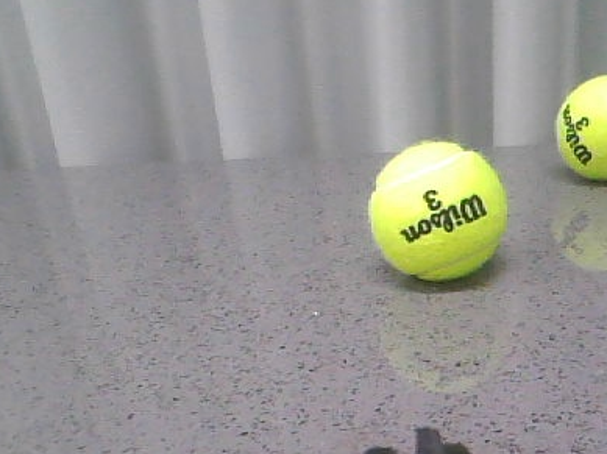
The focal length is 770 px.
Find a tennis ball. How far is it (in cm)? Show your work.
Pixel: (439, 200)
Edge pixels: (437, 142), (437, 280)
Apparent size = 280 - 142 = 138 px
True size ≈ 6.2 cm
Distance = focal length * true size / apparent size = 770 * 6.2 / 138 = 34.6 cm
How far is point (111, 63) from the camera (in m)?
0.585
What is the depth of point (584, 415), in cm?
26.4
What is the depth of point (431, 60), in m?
0.584
